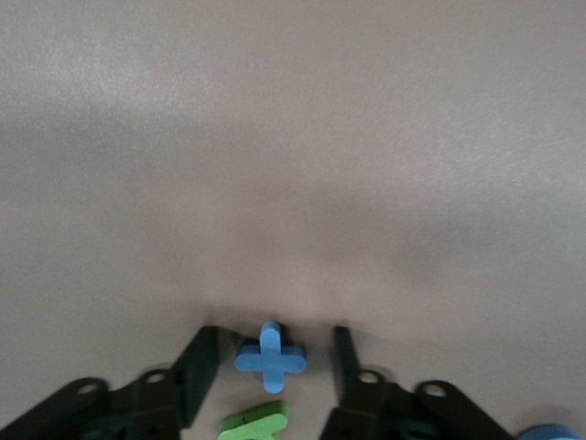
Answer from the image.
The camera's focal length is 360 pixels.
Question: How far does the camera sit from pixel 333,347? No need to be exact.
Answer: It's about 15 cm away.

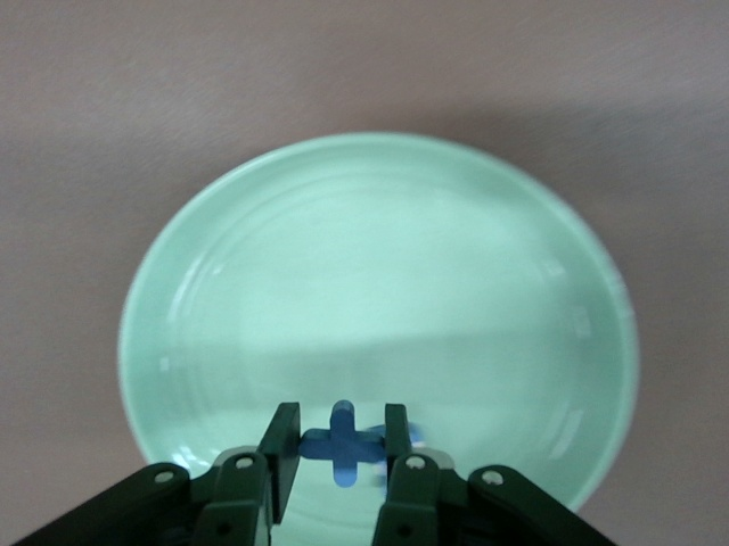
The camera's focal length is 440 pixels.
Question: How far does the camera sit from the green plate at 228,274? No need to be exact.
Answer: It's about 18 cm away.

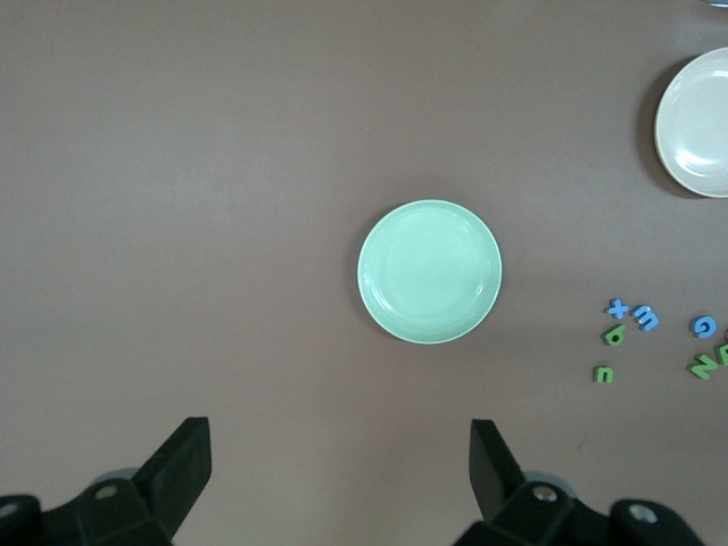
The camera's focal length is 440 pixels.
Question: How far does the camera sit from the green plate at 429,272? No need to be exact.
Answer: It's about 63 cm away.

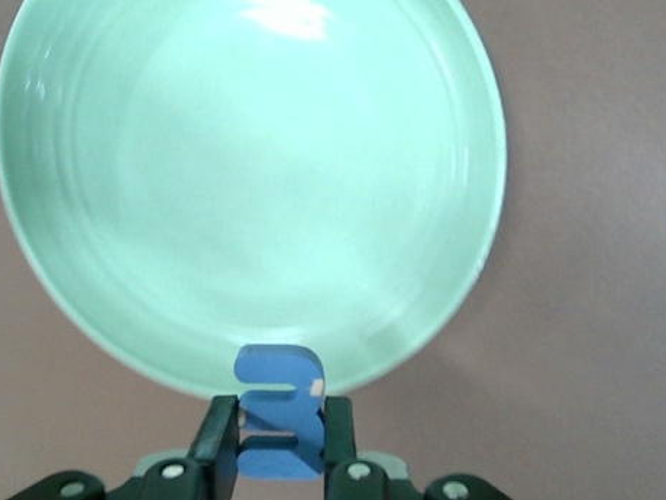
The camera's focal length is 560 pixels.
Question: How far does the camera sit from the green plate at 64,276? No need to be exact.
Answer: It's about 24 cm away.

